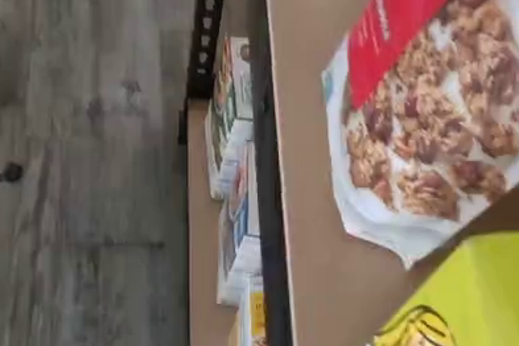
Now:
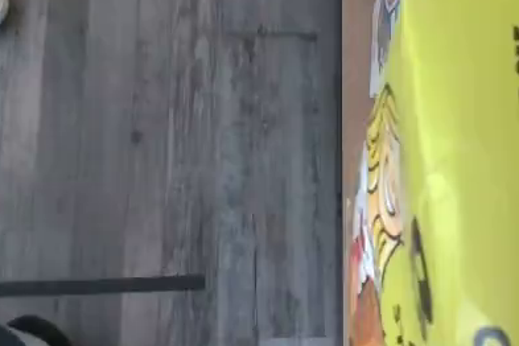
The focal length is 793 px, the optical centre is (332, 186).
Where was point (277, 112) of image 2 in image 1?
[123, 324]
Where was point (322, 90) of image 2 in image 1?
[170, 299]
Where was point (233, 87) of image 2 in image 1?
[76, 300]
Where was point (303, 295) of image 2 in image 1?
out of view
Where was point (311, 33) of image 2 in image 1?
[158, 242]
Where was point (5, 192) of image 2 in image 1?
out of view
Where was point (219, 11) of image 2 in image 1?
[64, 224]
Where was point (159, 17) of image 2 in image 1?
out of view
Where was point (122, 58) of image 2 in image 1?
out of view
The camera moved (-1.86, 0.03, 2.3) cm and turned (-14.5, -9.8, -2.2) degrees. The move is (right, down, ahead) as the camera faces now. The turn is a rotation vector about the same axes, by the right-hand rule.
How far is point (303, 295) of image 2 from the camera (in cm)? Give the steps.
In image 1: out of view, so can't triangulate
Estimated depth ≈ 102.3 cm
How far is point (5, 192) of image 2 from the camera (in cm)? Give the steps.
In image 1: out of view, so can't triangulate
Estimated depth ≈ 103.2 cm
